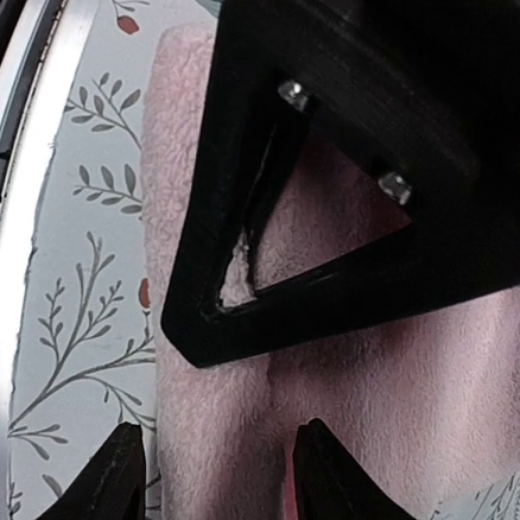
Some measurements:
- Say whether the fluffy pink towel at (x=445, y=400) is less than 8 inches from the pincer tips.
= yes
